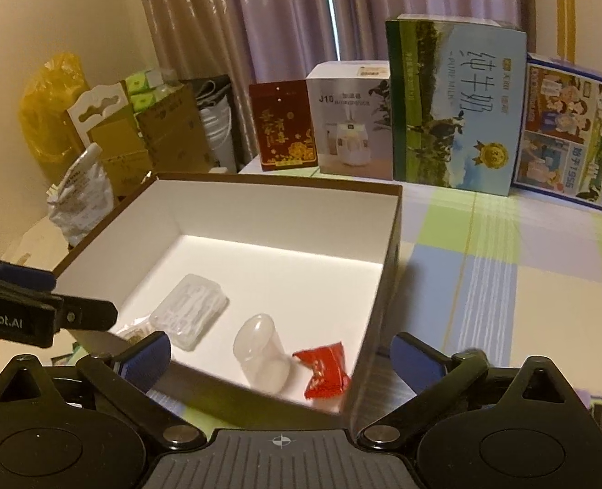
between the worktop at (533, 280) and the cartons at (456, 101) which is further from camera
The cartons.

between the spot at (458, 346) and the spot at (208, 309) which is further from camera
The spot at (208, 309).

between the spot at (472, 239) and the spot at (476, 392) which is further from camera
The spot at (472, 239).

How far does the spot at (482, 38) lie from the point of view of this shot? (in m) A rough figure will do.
Approx. 0.35 meters.

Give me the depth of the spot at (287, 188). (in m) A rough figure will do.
Approx. 0.40 meters.

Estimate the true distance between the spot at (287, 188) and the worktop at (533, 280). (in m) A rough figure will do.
Approx. 0.33 meters.

